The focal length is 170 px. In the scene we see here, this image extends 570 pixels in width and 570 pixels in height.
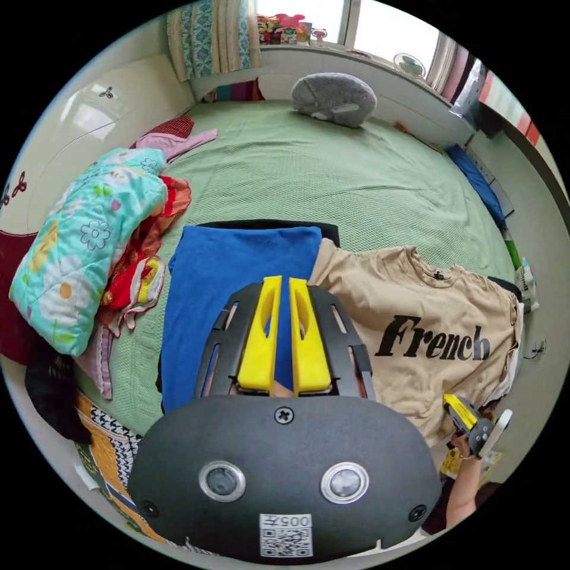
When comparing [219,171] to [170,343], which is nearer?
[170,343]

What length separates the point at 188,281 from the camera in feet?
0.65

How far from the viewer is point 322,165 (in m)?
0.42

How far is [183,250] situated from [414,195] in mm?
685

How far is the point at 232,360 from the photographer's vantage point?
0.225ft

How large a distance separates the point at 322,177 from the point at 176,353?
514 mm

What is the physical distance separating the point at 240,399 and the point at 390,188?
61.8 centimetres

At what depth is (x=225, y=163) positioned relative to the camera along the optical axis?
41.9cm

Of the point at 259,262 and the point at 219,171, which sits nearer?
the point at 259,262

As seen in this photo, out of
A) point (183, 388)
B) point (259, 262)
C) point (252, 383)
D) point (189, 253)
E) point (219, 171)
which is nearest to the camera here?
point (252, 383)

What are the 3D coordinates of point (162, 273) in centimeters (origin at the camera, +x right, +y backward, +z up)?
(-26.9, -29.9, 3.4)

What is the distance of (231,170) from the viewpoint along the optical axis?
16.24 inches

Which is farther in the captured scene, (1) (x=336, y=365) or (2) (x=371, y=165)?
(2) (x=371, y=165)

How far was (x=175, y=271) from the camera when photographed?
193mm

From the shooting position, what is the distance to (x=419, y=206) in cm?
40.4

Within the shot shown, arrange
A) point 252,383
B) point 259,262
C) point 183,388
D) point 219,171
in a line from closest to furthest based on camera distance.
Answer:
point 252,383 → point 183,388 → point 259,262 → point 219,171

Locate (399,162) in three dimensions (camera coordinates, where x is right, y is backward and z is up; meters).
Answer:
(0.489, -0.499, 0.548)

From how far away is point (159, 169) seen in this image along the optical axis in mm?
312

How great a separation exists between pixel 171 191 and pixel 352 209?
51.6cm

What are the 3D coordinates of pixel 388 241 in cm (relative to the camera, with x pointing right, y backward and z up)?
(24.1, -34.5, 11.2)

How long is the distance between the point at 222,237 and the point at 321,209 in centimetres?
23.8

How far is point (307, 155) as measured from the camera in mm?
441

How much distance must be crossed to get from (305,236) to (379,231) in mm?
221
